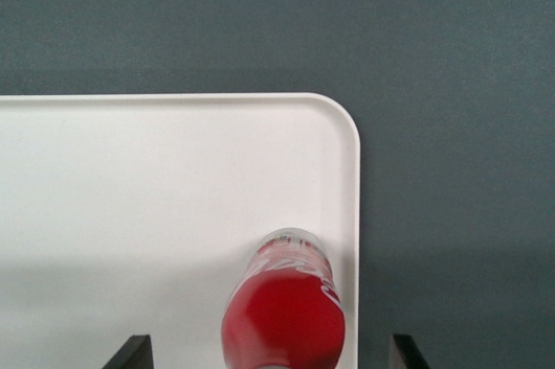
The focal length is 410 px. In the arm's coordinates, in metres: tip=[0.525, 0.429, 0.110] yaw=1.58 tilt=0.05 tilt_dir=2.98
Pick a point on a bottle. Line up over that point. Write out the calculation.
Bottle: pixel (282, 331)
Where the gripper would land: (267, 342)
Error right in the picture ≈ 0.006 m
Error up in the picture ≈ 0.011 m
Picture right, in the arm's axes = (cos(yaw), sin(yaw)) = (cos(1.58), sin(1.58)) = (-0.009, 1.000)
Picture up, in the arm's axes = (-sin(yaw), cos(yaw)) = (-1.000, -0.009)
Move = error right * picture right + error up * picture up = 0.006 * (-0.009, 1.000) + 0.011 * (-1.000, -0.009) = (-0.011, 0.006) m
Goal = tip + move = (0.525, 0.429) + (-0.011, 0.006) = (0.514, 0.435) m
Distance to move = sqrt((-0.011)^2 + 0.006^2) = 0.013 m
Lined up to begin with (within 0.02 m)? 0.013 < 0.02, so yes
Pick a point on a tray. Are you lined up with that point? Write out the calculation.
Tray: pixel (112, 214)
Where the gripper would land: (267, 342)
Error right in the picture ≈ -0.113 m
Error up in the picture ≈ 0.038 m
Picture right, in the arm's axes = (cos(yaw), sin(yaw)) = (cos(1.58), sin(1.58)) = (-0.009, 1.000)
Picture up, in the arm's axes = (-sin(yaw), cos(yaw)) = (-1.000, -0.009)
Move = error right * picture right + error up * picture up = -0.113 * (-0.009, 1.000) + 0.038 * (-1.000, -0.009) = (-0.037, -0.113) m
Goal = tip + move = (0.525, 0.429) + (-0.037, -0.113) = (0.488, 0.316) m
Distance to move = sqrt((-0.037)^2 + (-0.113)^2) = 0.119 m
Lined up (within 0.02 m)? 0.119 >= 0.02, so no
